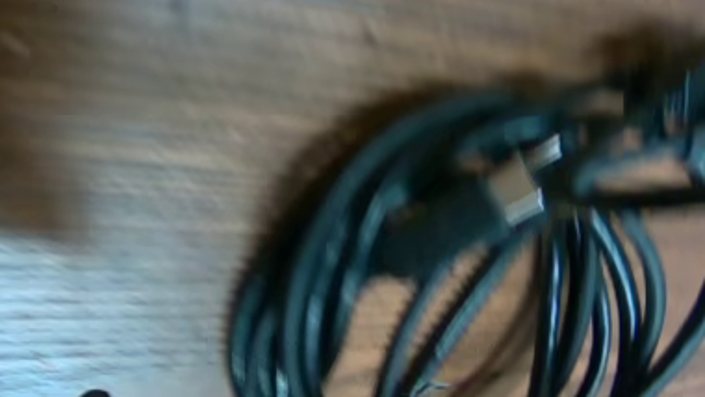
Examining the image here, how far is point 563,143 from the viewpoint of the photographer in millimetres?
128

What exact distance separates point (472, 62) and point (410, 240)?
42mm

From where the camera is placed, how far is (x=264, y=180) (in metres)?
0.122

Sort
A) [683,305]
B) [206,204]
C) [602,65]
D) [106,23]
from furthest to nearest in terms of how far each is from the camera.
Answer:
[683,305]
[602,65]
[206,204]
[106,23]

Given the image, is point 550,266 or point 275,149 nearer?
point 275,149

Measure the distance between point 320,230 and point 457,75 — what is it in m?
0.045

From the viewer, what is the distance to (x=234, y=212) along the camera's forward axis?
0.400 feet

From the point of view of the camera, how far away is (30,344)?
11.3 centimetres

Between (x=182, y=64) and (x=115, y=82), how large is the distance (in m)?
0.012

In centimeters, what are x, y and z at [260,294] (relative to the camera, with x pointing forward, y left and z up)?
(12.8, 2.0, -2.1)

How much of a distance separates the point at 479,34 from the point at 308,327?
0.235ft

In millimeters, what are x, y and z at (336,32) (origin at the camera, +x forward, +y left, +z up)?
(117, 3, 32)

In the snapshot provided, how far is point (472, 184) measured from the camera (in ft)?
0.383

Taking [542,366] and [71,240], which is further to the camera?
[542,366]

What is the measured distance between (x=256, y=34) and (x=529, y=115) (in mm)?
57

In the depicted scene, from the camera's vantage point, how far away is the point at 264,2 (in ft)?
0.356

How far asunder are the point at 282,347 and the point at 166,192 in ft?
0.138

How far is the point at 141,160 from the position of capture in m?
0.109

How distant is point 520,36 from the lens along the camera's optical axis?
137 millimetres

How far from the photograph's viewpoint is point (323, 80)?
120mm

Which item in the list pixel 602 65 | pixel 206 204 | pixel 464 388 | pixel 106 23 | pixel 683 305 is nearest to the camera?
pixel 106 23

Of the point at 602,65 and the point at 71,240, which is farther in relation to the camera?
the point at 602,65

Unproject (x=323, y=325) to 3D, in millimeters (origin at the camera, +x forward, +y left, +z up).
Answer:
(132, 7, -28)
